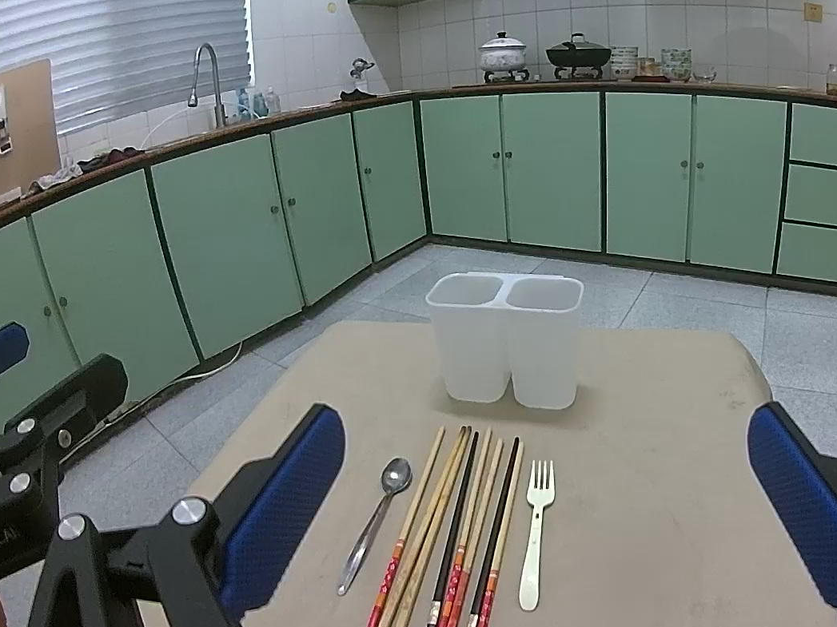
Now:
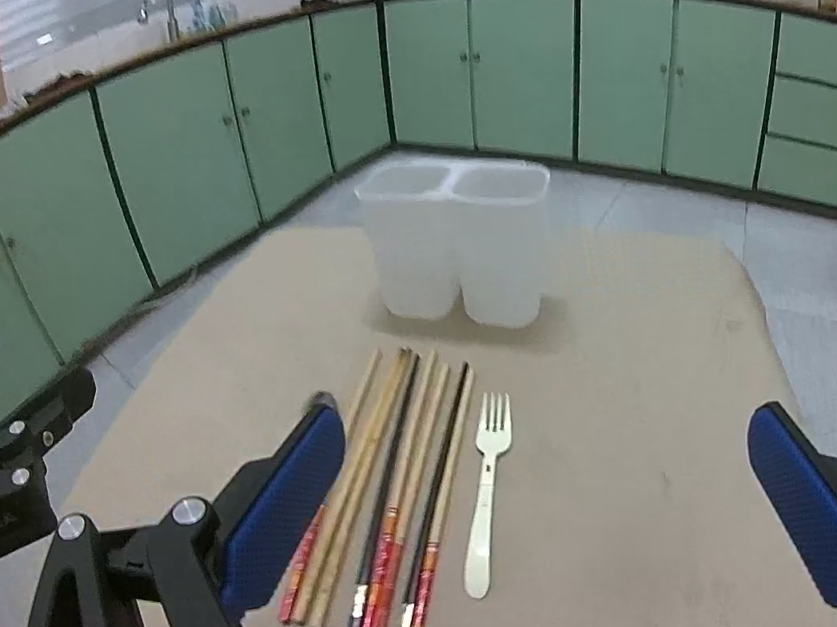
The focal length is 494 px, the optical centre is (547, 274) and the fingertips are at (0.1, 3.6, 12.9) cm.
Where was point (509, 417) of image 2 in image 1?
[553, 478]
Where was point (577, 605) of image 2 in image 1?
[604, 614]
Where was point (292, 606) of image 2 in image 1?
[378, 619]
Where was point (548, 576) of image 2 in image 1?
[581, 594]
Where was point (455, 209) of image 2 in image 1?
[507, 316]
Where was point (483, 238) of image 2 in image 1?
[531, 341]
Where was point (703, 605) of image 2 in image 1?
[707, 617]
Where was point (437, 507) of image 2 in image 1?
[497, 545]
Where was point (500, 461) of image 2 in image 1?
[546, 511]
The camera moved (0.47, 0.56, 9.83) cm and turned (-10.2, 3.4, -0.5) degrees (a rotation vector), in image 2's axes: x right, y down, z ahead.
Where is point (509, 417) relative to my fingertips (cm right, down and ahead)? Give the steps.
Match in image 1: (553, 478)
Lens distortion: too large to triangulate
Estimated depth ≈ 33.3 cm
Right of the camera ≈ -2.7 cm
Down from the camera ≈ 10.0 cm
From the fingertips = (right, down, depth) - fingertips = (-2.7, 10.0, 33.3) - (0.1, 3.6, 12.9) = (-2.8, 6.4, 20.4) cm
Between the fingers? no
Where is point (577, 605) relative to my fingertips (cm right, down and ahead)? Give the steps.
Match in image 1: (604, 614)
Lens distortion: too large to triangulate
Estimated depth ≈ 21.9 cm
Right of the camera ≈ 1.6 cm
Down from the camera ≈ 17.6 cm
From the fingertips = (right, down, depth) - fingertips = (1.6, 17.6, 21.9) - (0.1, 3.6, 12.9) = (1.5, 14.0, 9.0) cm
Between the fingers? no
